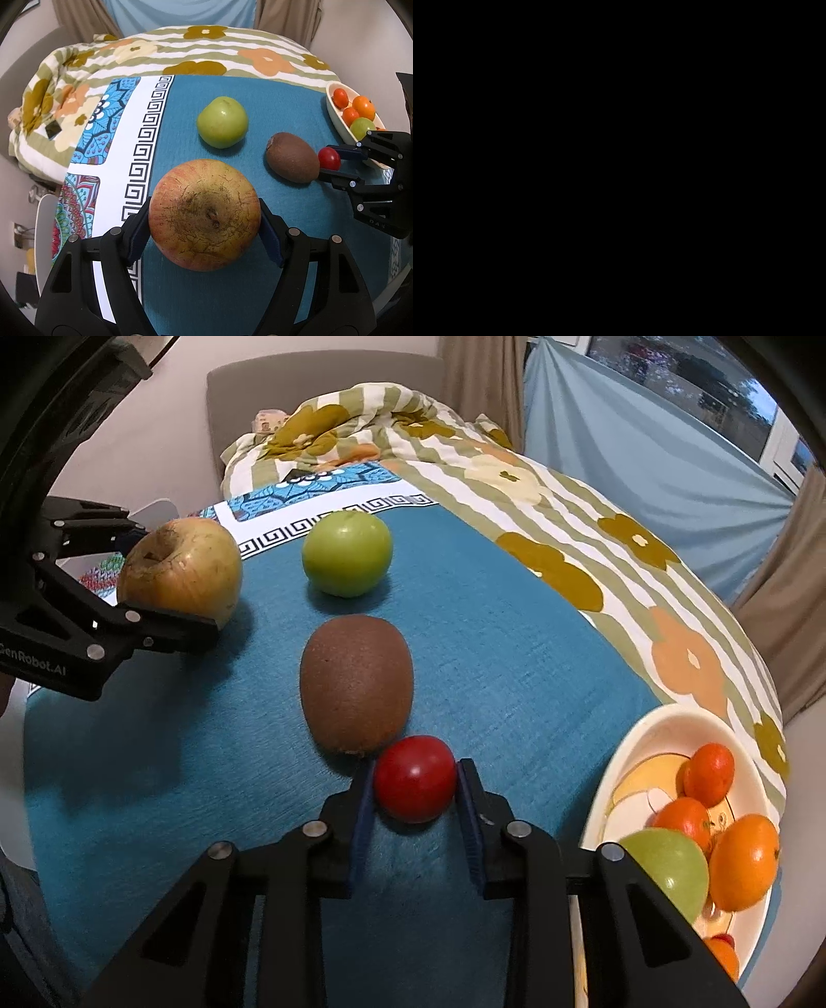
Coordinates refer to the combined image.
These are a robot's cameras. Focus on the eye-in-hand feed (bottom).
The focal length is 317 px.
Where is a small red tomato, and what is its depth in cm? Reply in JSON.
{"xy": [416, 778], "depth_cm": 10.4}
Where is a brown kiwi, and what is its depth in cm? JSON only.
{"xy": [355, 682], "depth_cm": 11.5}
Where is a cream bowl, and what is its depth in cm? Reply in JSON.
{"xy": [639, 745], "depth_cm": 12.0}
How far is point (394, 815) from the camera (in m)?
0.109
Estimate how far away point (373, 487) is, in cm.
27.3
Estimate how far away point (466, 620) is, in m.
0.185
